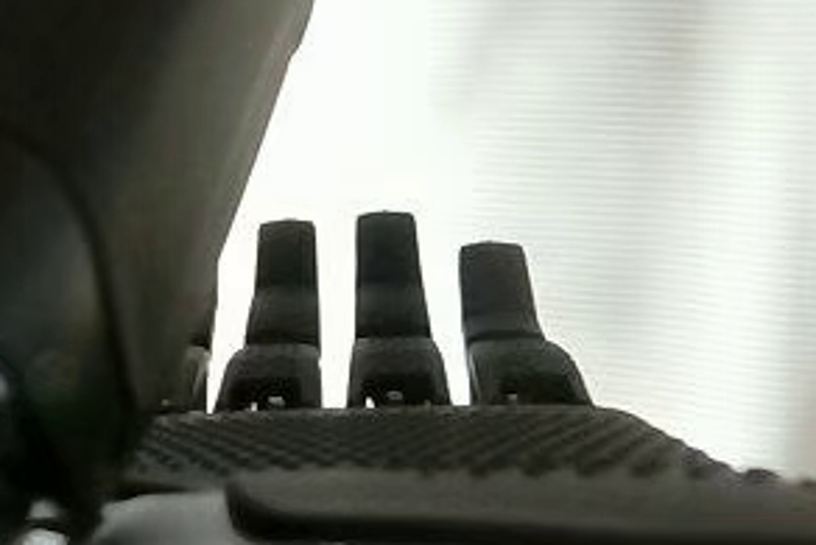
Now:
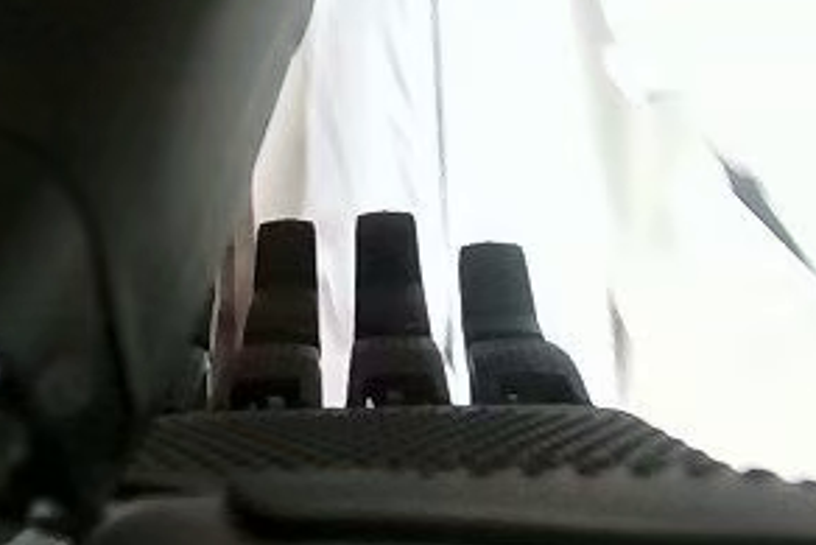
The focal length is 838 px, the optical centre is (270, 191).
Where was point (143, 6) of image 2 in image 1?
on the gripper
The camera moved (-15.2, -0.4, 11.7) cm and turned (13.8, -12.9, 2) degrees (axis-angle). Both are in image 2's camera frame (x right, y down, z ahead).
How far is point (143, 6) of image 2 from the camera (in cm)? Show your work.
Same point in image 1: it moves with the camera, so can't triangulate
Depth by eye ≈ 6.2 cm
